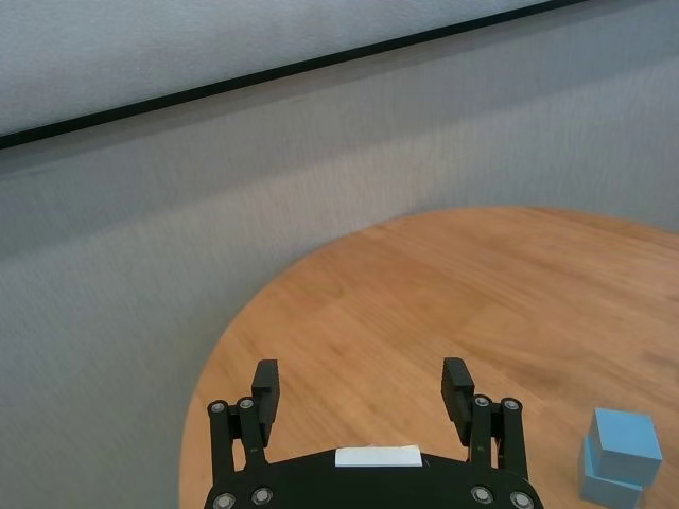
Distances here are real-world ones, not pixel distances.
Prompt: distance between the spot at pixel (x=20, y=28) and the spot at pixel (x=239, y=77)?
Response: 19.1 cm

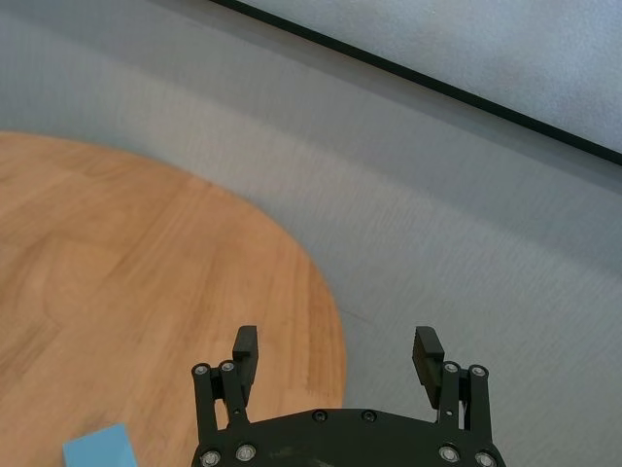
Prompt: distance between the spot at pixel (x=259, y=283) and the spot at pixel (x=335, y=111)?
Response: 24.7 cm

